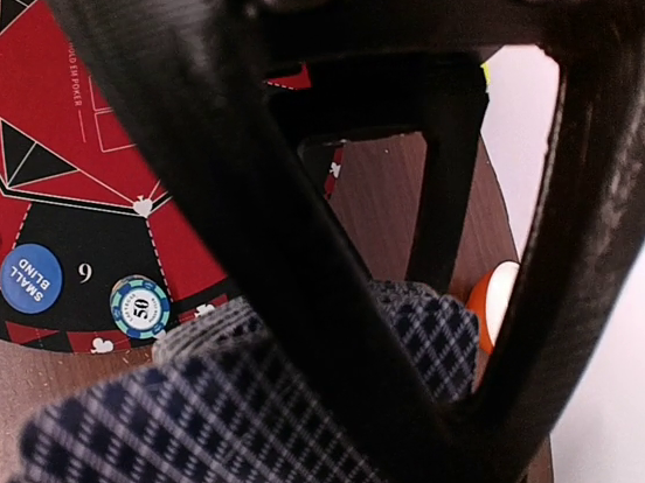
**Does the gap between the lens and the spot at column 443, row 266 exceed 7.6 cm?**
yes

